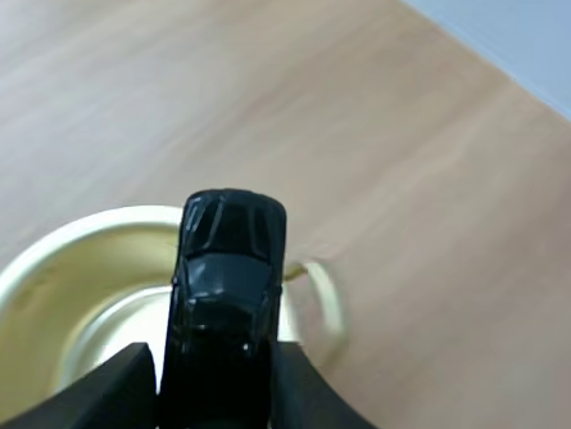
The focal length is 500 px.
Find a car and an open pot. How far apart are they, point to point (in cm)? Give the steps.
Car: at (226, 301), depth: about 11.1 cm
Open pot: at (25, 258), depth: about 25.8 cm
Difference across the image: about 11.8 cm
Depth difference = 25.8 - 11.1 = 14.7 cm
Straight-line distance = sqrt(difference across the image^2 + depth difference^2) = sqrt(11.8^2 + 14.7^2) = 18.9 cm
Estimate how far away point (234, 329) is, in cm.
11.1
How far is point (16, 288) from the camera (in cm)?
25.5
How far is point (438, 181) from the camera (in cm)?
34.6
